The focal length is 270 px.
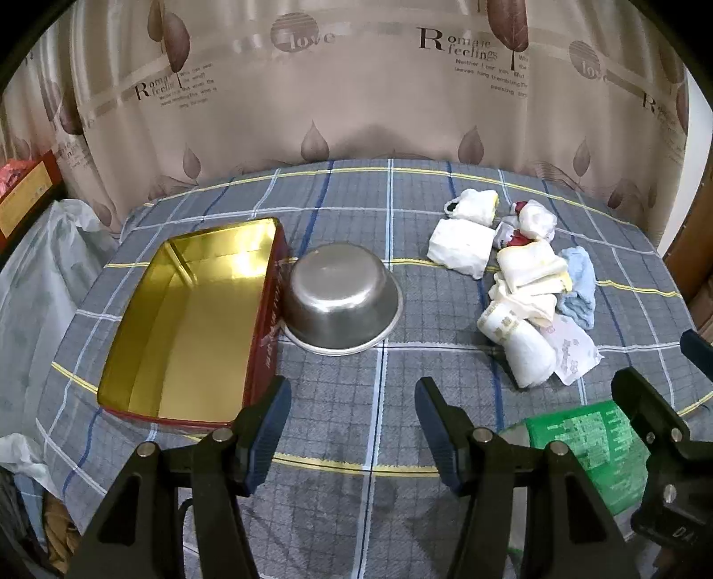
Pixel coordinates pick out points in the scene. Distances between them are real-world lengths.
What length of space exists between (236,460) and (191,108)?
568 mm

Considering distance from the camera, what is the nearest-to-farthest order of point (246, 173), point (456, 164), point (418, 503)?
point (418, 503) < point (456, 164) < point (246, 173)

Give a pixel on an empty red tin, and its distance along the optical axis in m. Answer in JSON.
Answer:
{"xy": [192, 321], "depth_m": 0.270}

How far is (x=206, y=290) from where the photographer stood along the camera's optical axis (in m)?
0.297

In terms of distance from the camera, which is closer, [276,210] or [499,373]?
[499,373]

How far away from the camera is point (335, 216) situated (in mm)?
367

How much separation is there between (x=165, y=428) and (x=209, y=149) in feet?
1.656

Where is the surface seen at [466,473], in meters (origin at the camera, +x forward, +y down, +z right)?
(0.063, 0.048, 0.033)

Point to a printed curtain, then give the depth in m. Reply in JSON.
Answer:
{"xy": [357, 89], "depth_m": 0.340}

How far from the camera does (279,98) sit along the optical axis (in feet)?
1.150

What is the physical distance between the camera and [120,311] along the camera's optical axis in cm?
29.1

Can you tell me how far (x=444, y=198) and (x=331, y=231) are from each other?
189 mm

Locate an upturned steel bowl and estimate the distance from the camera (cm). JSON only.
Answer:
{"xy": [341, 299], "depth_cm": 22.8}

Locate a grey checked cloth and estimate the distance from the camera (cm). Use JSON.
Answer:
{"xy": [357, 192], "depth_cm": 40.1}

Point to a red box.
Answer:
(22, 196)

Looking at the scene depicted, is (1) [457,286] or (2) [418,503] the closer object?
(2) [418,503]

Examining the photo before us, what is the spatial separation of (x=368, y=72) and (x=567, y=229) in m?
0.411

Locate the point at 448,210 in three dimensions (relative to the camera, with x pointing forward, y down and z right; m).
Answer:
(0.350, -0.134, 0.137)

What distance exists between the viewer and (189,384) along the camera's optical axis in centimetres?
22.5

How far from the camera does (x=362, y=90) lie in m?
0.341

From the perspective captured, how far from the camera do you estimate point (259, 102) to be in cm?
35.3

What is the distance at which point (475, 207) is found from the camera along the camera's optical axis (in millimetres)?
313
